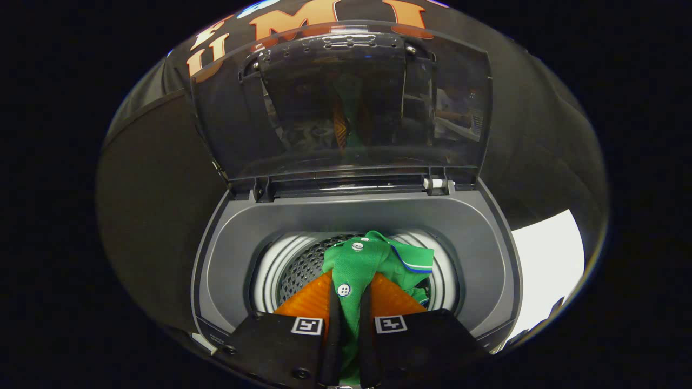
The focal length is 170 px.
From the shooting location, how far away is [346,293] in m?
0.095

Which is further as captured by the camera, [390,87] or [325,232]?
[325,232]

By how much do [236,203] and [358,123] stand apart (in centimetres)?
21.8

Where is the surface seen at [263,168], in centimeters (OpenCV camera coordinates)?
(-12.9, -5.0, 23.1)

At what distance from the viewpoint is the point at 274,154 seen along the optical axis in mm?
217

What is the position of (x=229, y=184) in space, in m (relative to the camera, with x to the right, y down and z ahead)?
(-0.204, -0.026, 0.240)

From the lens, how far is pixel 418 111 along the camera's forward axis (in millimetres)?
174

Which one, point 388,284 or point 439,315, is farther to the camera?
point 388,284

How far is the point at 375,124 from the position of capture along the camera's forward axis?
0.191 m

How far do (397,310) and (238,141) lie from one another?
0.899 ft

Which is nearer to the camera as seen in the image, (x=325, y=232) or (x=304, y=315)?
(x=304, y=315)

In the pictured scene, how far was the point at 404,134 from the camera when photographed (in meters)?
0.199

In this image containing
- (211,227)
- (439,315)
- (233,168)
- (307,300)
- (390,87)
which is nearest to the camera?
(439,315)

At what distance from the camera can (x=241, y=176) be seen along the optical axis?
239 mm

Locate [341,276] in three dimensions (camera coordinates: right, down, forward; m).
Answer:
(-0.006, 0.062, 0.107)

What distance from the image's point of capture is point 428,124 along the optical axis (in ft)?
0.610

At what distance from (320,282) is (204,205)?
0.823ft

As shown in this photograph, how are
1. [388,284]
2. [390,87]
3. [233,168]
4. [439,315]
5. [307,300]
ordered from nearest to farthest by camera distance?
[439,315] → [307,300] → [388,284] → [390,87] → [233,168]

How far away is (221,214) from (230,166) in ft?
0.289

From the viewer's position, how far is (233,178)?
24.0 centimetres

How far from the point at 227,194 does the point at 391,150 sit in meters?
0.261

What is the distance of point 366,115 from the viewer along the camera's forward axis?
0.598ft

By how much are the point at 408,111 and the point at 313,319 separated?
23.4 cm
